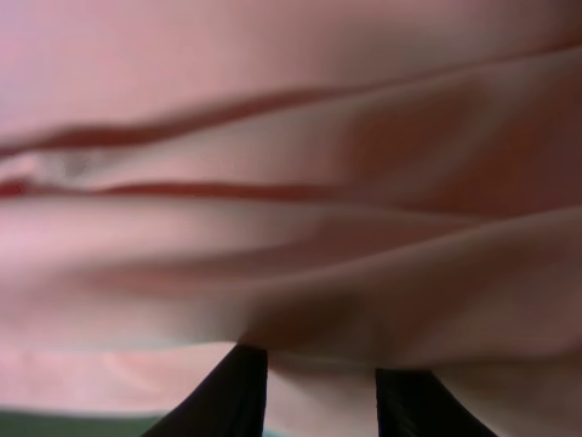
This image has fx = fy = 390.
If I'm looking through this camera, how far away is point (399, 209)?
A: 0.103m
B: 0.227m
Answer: A
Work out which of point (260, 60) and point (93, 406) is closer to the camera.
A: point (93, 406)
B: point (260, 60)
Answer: B
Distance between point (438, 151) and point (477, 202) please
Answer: 0.017m
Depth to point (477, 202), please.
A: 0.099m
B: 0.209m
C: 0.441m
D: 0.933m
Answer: A
